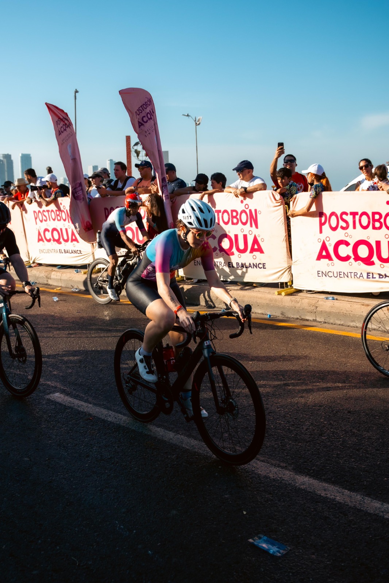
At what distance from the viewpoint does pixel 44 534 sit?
324 cm

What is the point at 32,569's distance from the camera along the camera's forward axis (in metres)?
2.94

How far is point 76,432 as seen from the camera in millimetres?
4637

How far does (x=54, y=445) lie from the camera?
14.4 feet

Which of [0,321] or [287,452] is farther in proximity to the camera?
[0,321]

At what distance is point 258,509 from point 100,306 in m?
6.95

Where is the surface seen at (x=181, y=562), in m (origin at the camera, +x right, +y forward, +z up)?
(-0.07, 2.94, -1.42)

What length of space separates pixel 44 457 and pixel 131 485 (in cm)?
84

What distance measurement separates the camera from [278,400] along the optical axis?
515 cm

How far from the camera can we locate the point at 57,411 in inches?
200

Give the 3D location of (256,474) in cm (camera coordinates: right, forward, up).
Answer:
(43, 386, -126)

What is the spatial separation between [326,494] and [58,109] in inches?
420

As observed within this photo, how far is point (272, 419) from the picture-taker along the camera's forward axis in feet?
15.5

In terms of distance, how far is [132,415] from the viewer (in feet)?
16.1

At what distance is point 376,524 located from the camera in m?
3.21

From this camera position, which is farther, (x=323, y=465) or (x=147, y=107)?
(x=147, y=107)

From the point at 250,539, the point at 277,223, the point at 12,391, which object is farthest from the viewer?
the point at 277,223

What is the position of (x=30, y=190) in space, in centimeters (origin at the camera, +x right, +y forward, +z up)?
(-414, 1412, 255)

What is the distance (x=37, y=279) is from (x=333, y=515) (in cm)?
1134

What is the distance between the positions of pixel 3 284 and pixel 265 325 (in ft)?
12.9

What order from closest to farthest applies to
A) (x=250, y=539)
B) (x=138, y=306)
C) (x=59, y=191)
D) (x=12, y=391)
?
(x=250, y=539) → (x=138, y=306) → (x=12, y=391) → (x=59, y=191)

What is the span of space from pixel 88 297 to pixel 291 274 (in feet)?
13.2
